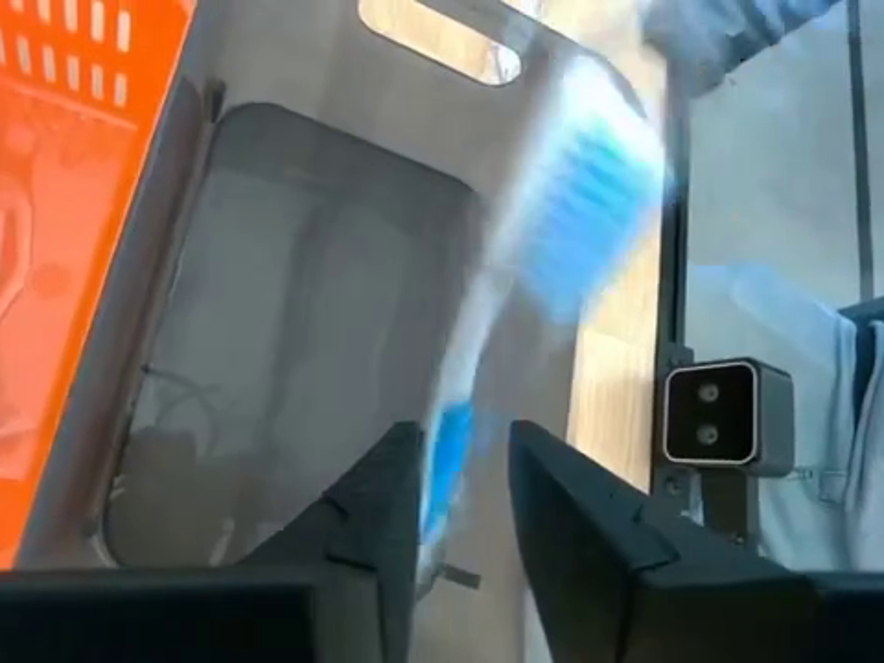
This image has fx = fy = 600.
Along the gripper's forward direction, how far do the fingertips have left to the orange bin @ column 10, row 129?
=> About 10.2 centimetres
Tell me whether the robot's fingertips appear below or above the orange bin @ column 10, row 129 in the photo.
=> Below
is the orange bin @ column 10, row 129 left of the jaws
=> Yes
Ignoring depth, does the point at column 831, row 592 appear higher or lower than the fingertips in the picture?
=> Lower
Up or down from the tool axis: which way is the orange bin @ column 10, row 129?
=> Up
